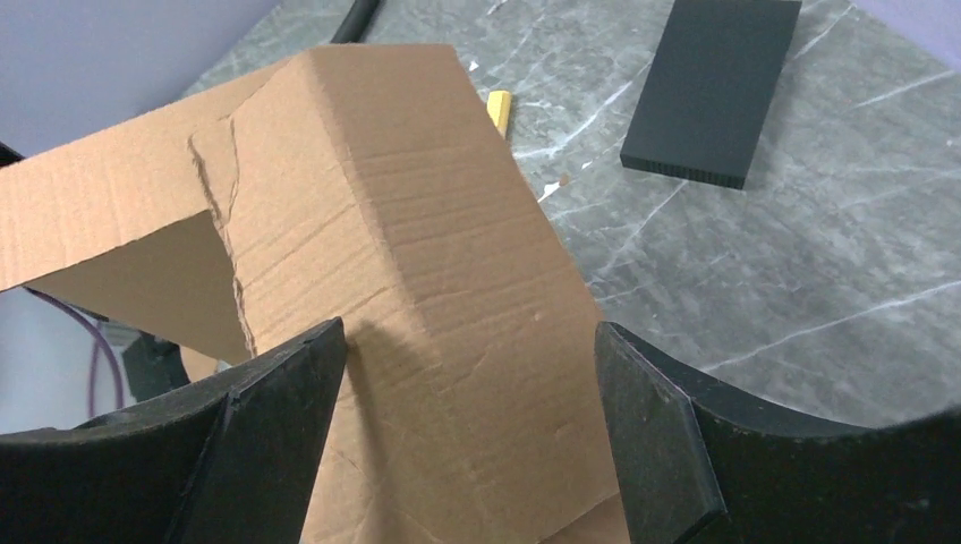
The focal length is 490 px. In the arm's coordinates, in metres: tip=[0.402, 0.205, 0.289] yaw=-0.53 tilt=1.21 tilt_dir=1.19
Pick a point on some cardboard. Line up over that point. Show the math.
Cardboard: pixel (312, 197)
Going straight down, the gripper lands at: (470, 331)
Offset right in the image ≈ -0.051 m
Offset up in the image ≈ 0.045 m
Image right, in the arm's axes = (cos(yaw), sin(yaw)) = (cos(-0.53), sin(-0.53)) = (0.863, -0.506)
Image up, in the arm's axes = (-sin(yaw), cos(yaw)) = (0.506, 0.863)
Move = offset right × image right + offset up × image up = -0.051 × (0.863, -0.506) + 0.045 × (0.506, 0.863) = (-0.021, 0.065) m
New position = tip + move = (0.402, 0.205) + (-0.021, 0.065) = (0.381, 0.270) m
Length of the move = √((-0.021)² + 0.065²) = 0.068 m
Lined up already (within 0.02 m)? 0.068 ≥ 0.02, so no
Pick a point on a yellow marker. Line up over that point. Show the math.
Yellow marker: pixel (499, 99)
Going straight down, the gripper lands at: (470, 331)
Offset right in the image ≈ -0.085 m (measured in the arm's xy plane; from this camera angle, the point appears right of the landing spot)
Offset up in the image ≈ 0.281 m
Image right, in the arm's axes = (cos(yaw), sin(yaw)) = (cos(-0.53), sin(-0.53)) = (0.863, -0.506)
Image up, in the arm's axes = (-sin(yaw), cos(yaw)) = (0.506, 0.863)
Move = offset right × image right + offset up × image up = -0.085 × (0.863, -0.506) + 0.281 × (0.506, 0.863) = (0.069, 0.286) m
New position = tip + move = (0.402, 0.205) + (0.069, 0.286) = (0.471, 0.491) m
Length of the move = √(0.069² + 0.286²) = 0.294 m
Lined up already (within 0.02 m)? 0.294 ≥ 0.02, so no
